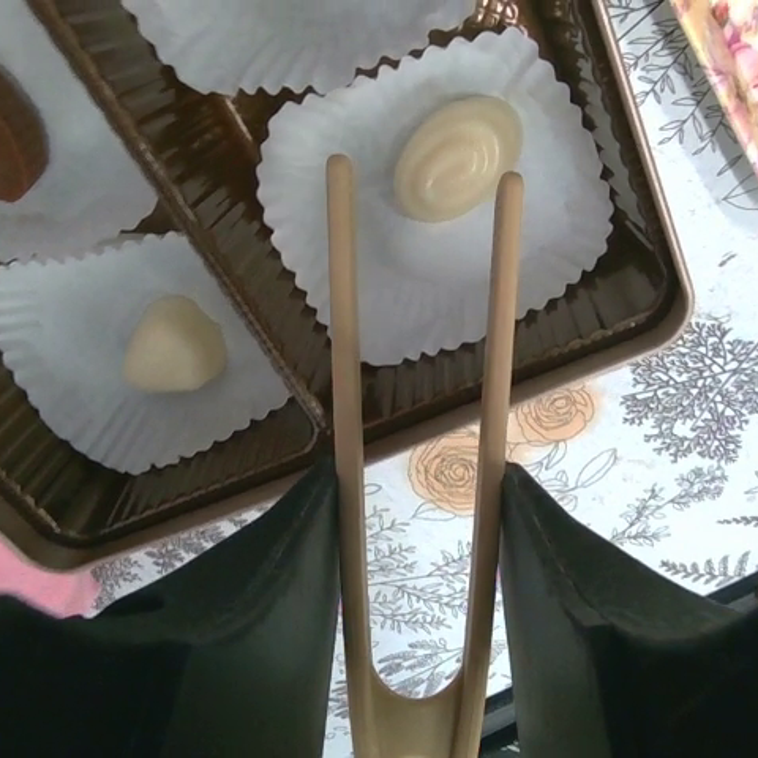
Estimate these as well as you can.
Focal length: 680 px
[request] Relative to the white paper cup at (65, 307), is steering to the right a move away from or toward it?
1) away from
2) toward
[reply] 1
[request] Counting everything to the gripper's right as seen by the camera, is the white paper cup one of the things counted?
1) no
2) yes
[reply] 1
